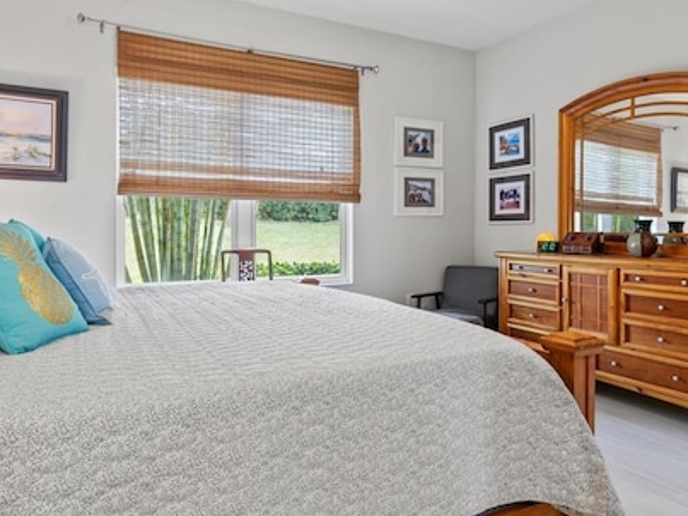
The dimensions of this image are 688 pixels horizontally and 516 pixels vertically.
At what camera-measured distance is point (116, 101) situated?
11.0ft

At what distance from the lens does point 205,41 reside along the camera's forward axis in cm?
357

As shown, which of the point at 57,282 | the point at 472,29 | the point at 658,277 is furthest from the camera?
the point at 472,29

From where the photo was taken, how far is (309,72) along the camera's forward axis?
3914 mm

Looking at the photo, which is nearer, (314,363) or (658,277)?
(314,363)

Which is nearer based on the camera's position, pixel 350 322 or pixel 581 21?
pixel 350 322

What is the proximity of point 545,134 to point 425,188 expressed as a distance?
1055 millimetres

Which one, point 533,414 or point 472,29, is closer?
point 533,414

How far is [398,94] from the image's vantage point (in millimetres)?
4305

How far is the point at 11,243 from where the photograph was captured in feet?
4.83

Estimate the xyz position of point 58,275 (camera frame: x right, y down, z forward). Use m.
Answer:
(-0.90, 0.05, 1.67)

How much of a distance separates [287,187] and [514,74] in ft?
7.11

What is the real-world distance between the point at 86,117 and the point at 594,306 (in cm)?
341

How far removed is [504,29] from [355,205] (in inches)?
74.7

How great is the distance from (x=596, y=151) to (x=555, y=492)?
2977mm

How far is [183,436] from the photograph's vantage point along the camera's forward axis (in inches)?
37.5

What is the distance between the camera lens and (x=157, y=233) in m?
3.62

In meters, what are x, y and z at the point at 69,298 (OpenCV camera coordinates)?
(-0.80, 0.11, 1.54)

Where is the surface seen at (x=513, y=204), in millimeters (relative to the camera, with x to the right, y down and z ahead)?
(1431, -459, 4343)

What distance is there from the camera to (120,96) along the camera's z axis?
3368 millimetres

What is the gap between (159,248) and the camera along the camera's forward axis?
11.9 feet

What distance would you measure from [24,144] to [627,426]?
381cm

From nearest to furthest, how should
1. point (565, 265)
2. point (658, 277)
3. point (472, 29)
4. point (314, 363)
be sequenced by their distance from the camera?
point (314, 363) < point (658, 277) < point (565, 265) < point (472, 29)
